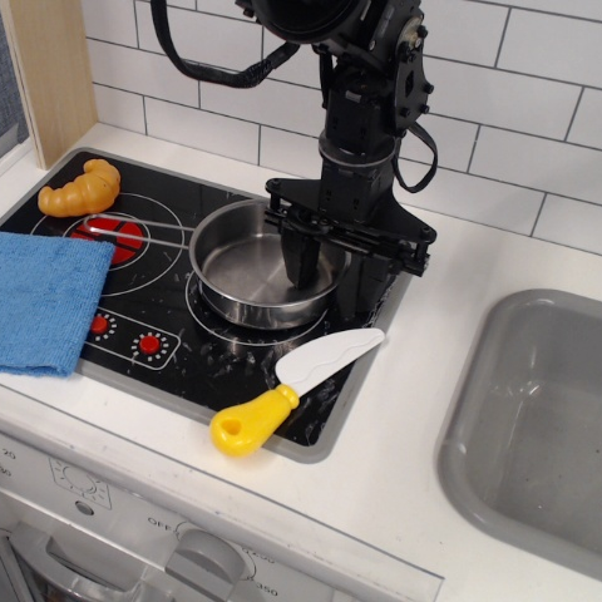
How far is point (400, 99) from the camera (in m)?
0.364
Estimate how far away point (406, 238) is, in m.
0.418
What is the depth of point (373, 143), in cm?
38.4
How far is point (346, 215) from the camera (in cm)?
42.4
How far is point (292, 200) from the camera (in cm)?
44.2
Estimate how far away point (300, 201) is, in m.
0.441
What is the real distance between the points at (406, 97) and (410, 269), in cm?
10.5
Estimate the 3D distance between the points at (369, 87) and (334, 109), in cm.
2.0
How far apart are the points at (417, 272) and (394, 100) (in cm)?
11.1
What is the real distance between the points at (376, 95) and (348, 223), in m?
0.079
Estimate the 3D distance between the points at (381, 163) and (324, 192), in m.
0.041
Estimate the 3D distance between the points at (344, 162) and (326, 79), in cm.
4.2
